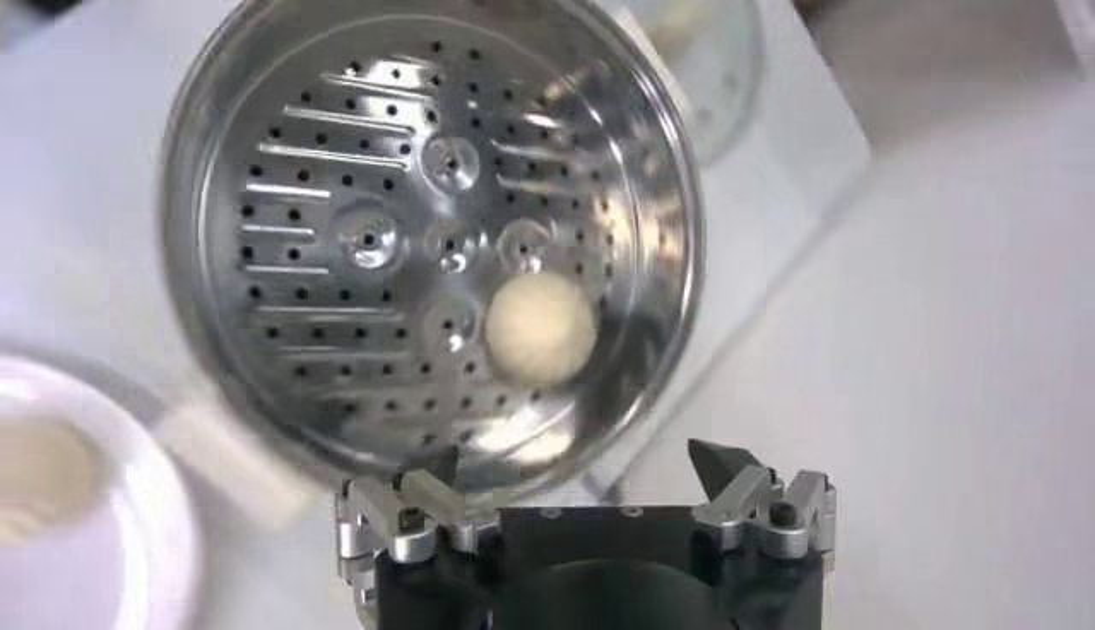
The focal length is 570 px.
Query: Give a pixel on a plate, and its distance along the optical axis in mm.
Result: (103, 529), 409mm
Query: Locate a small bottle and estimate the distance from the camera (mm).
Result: Small bottle not visible.
